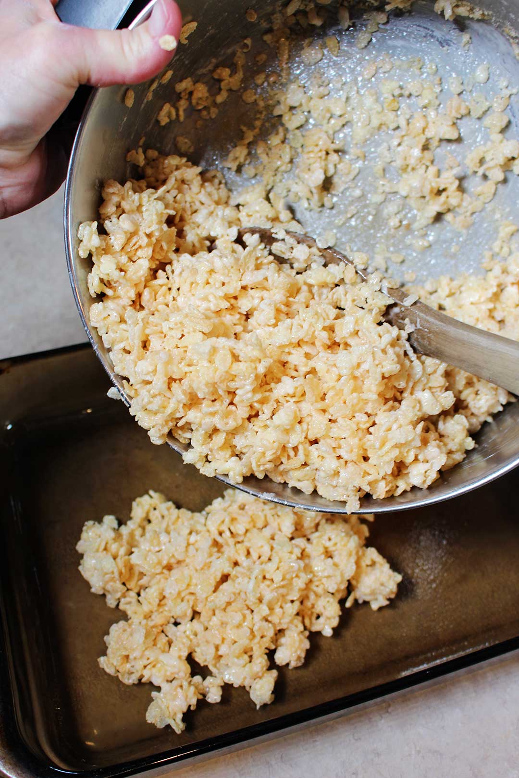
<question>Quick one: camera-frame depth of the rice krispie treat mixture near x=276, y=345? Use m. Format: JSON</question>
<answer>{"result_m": 0.486}</answer>
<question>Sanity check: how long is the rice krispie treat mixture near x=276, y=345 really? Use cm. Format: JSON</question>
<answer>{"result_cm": 20.0}</answer>
